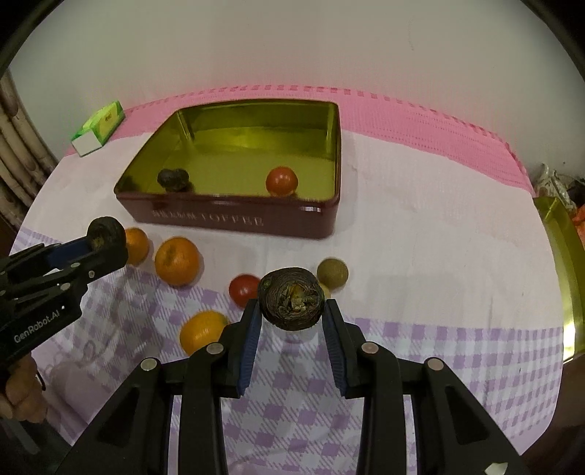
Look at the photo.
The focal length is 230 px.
Could you estimate how far the red tomato seen at x=243, y=289 is from the camera (centimeters)? Roughly is fine. Tell me briefly.
Estimated at 16 cm.
How far away does the spot at x=120, y=156 sit from the point where this was shot (centimeters)? Roughly is fine. Answer in a sentence.
I'd say 30 cm.
Tell me: the spot at x=320, y=193 or the spot at x=334, y=345, which is nearer the camera? Answer in a sentence.
The spot at x=334, y=345 sits closer.
How far off is the tin seen at x=234, y=219 from whoever took this picture (centimeters)? Roughly is fine. Tell me briefly.
Close to 19 cm.
From the camera's viewpoint, is the spot at x=420, y=174 closer in than the spot at x=277, y=386? (Y/N)
N
Determine whether the spot at x=474, y=331 is positioned at a distance of less than 30 cm from the camera. (Y/N)
Y
